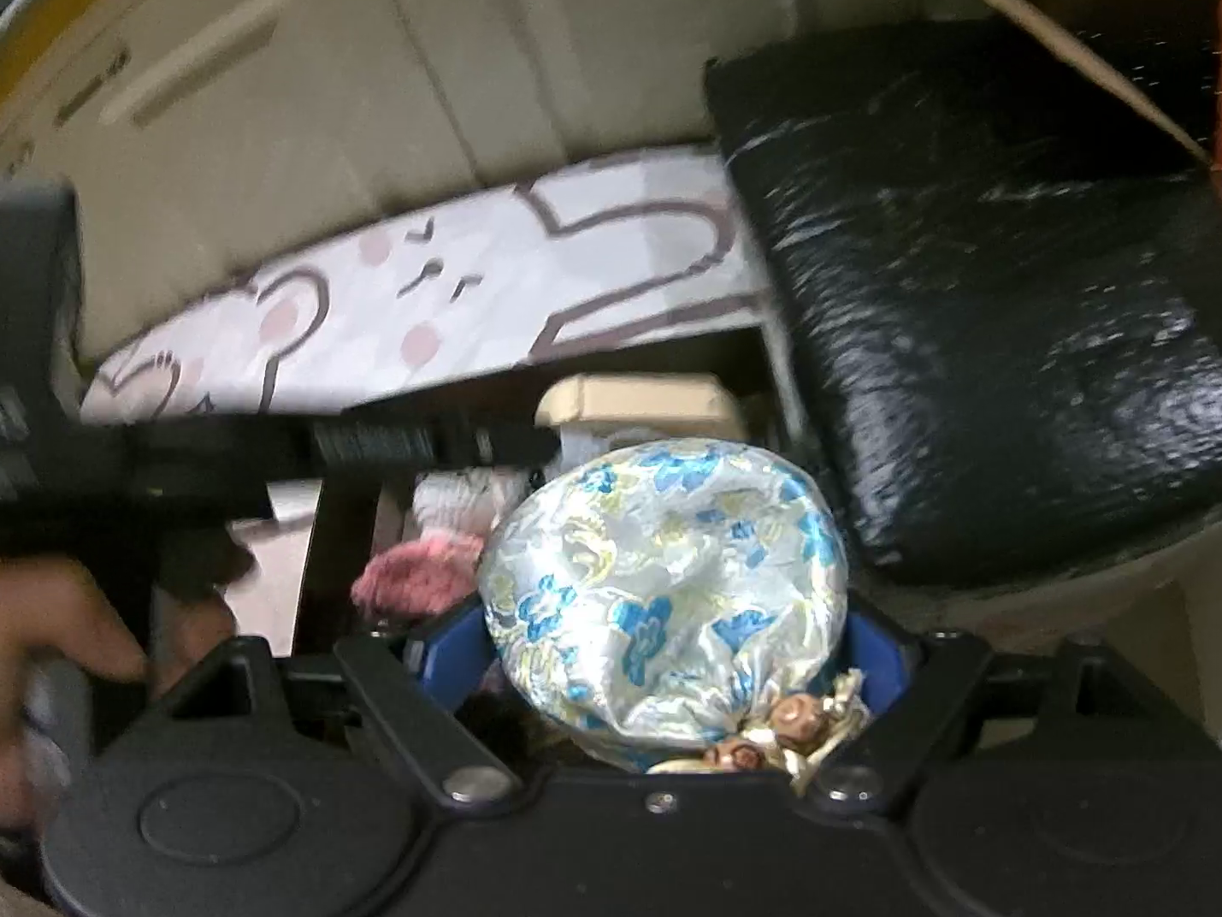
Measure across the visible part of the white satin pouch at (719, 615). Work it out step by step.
Real size: about 6.7 cm
Edge pixels: (497, 654), (848, 593)
Apparent size = sqrt((848 - 497)^2 + (654 - 593)^2) = 356 px
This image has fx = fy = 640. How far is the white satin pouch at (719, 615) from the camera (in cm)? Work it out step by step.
Distance = focal length * real size / apparent size = 640 * 6.7 / 356 = 12.0 cm
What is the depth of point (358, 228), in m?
0.478
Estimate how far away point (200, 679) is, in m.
0.068
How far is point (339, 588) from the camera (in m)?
0.243
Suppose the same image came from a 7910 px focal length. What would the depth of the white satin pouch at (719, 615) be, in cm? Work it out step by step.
Distance = focal length * real size / apparent size = 7910 * 6.7 / 356 = 148.9 cm
